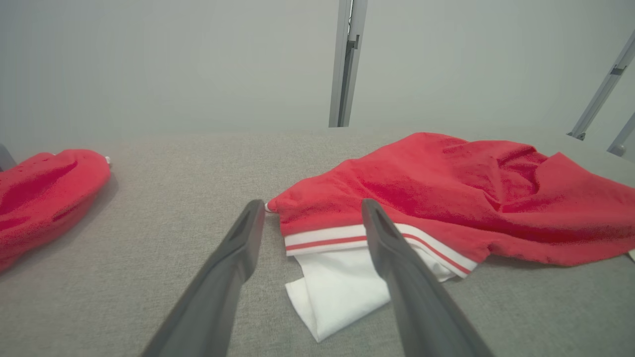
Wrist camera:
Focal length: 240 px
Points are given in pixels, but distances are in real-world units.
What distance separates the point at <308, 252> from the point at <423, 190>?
It's about 12.4 cm.

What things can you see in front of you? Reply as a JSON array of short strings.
["red cloth item with white striped trim", "red cloth item at the left edge", "grey table surface", "metal frame posts", "pale wall or panel", "two dark gripper fingers"]

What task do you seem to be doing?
Handling or folding clothes

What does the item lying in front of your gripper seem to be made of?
It seems to be made of soft fabric.

